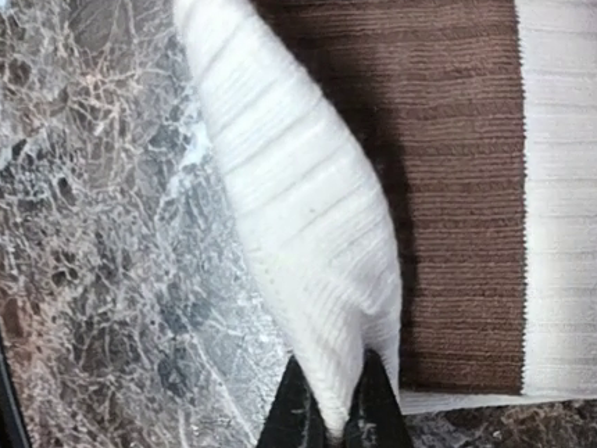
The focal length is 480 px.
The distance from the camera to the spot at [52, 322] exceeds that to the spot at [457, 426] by 0.025 m.
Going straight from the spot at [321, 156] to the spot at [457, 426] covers 0.065 m.
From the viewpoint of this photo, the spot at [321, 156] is 0.073 m away.
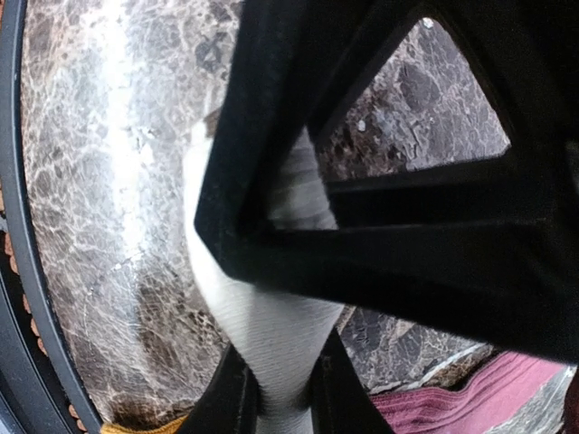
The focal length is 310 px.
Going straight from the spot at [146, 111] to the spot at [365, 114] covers 0.065 m.
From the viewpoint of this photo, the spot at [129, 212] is 0.081 m away.
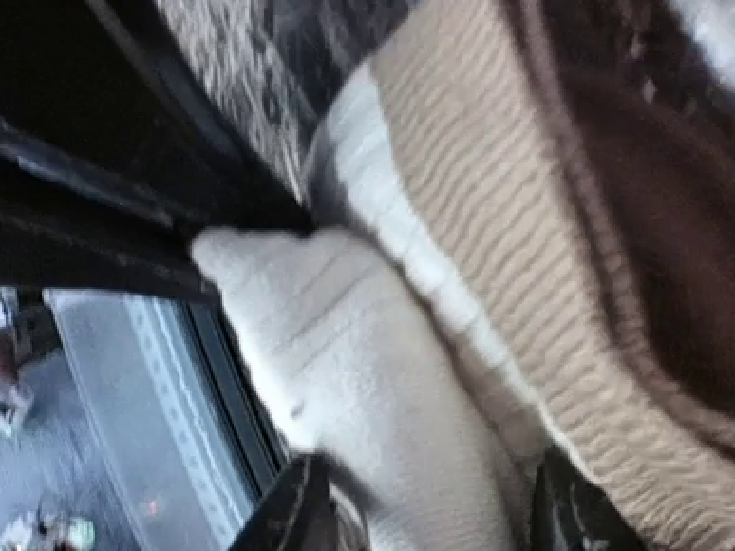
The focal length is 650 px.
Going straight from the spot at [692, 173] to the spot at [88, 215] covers 0.073 m.
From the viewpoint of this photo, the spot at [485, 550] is 0.078 m away.
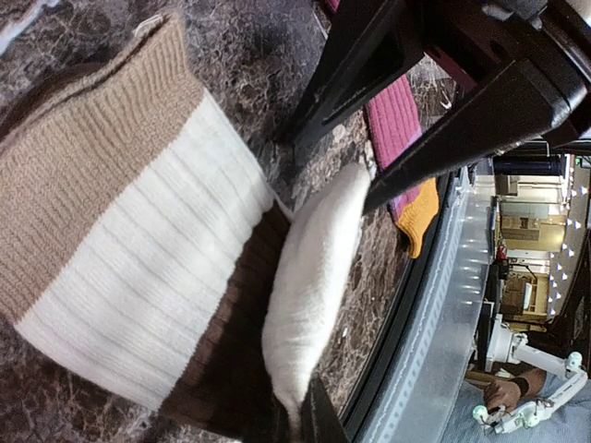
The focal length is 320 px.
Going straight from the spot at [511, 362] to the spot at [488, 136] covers 1.013 m.
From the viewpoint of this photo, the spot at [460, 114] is 0.072 m away.
